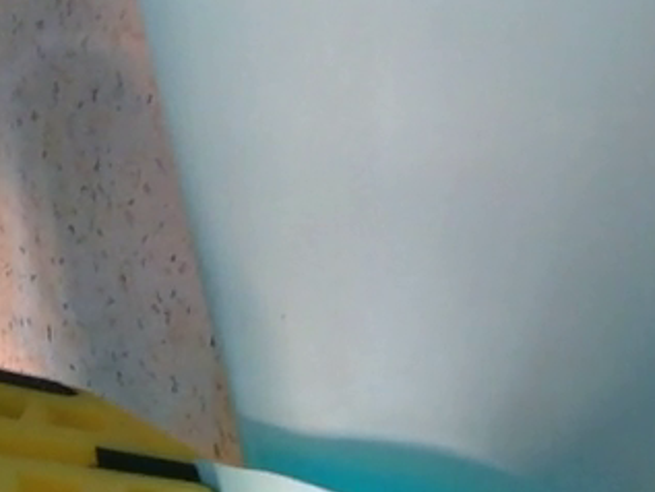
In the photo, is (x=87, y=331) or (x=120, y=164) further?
(x=87, y=331)

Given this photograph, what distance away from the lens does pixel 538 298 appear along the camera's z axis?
95 mm

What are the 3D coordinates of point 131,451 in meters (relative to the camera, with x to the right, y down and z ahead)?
(-0.034, 0.036, 0.144)

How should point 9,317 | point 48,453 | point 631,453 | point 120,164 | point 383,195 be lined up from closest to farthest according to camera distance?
point 631,453, point 383,195, point 48,453, point 120,164, point 9,317

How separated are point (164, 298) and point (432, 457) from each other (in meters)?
0.074

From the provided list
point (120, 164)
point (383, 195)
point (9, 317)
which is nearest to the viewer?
point (383, 195)

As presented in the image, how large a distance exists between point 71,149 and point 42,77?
1.8 cm

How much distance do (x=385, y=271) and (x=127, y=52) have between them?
0.075 metres

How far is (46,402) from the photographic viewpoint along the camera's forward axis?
156mm

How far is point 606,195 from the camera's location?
0.282 ft

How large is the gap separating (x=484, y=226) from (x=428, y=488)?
0.132 ft

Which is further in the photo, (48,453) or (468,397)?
(48,453)

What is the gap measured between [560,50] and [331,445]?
0.237 ft

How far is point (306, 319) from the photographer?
131 mm

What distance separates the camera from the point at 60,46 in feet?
0.591

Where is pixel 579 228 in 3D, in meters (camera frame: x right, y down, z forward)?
(0.028, -0.002, 0.089)

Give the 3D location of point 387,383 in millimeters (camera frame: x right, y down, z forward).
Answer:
(9, 20, 118)

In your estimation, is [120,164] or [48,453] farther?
[120,164]

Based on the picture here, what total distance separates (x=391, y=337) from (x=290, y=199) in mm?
28

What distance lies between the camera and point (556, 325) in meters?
0.093

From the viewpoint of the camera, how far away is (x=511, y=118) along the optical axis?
9.5cm

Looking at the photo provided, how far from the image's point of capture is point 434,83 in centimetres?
10.3

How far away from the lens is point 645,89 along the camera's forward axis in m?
0.081
